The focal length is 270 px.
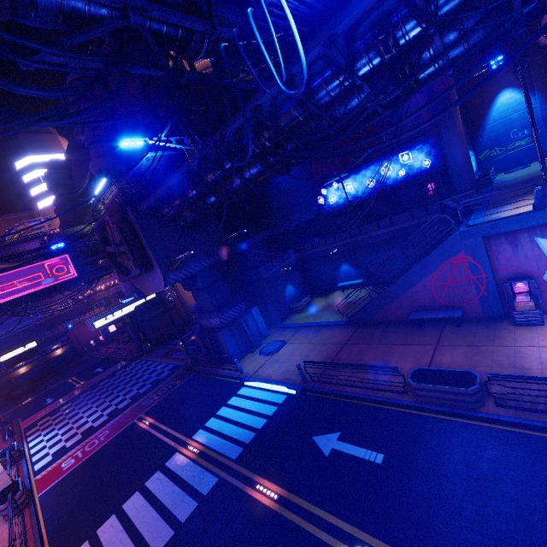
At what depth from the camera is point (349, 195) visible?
28.4 meters

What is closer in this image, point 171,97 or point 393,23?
point 393,23

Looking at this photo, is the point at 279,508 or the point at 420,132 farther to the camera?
the point at 420,132

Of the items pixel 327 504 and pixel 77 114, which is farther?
pixel 327 504

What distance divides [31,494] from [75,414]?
9.96 metres

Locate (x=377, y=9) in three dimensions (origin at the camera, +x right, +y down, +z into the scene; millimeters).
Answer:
(2579, -6549, 6793)

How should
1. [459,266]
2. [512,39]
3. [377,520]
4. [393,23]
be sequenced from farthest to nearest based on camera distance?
[512,39]
[459,266]
[377,520]
[393,23]

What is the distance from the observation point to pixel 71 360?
47.6 meters

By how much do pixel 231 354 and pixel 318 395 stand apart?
836cm

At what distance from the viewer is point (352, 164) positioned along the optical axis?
984 centimetres

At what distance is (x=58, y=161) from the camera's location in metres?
32.7

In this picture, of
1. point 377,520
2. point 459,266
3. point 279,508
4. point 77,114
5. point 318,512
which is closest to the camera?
point 77,114

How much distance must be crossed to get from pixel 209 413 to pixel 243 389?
2.28 m

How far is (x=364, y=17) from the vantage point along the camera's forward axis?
271 inches

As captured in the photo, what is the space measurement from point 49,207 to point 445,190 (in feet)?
205

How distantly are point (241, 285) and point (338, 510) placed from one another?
1789 centimetres

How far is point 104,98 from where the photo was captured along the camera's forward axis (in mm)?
6441

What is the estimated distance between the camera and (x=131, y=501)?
1182 cm

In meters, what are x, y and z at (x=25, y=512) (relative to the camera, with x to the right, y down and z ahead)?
(-12.45, 11.98, 13.72)

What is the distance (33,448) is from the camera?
68.9 ft

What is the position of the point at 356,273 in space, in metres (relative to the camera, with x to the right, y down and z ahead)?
(7.34, -0.04, 24.09)

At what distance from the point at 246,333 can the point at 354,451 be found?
1254 centimetres

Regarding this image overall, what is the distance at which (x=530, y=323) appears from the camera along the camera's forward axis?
11766mm
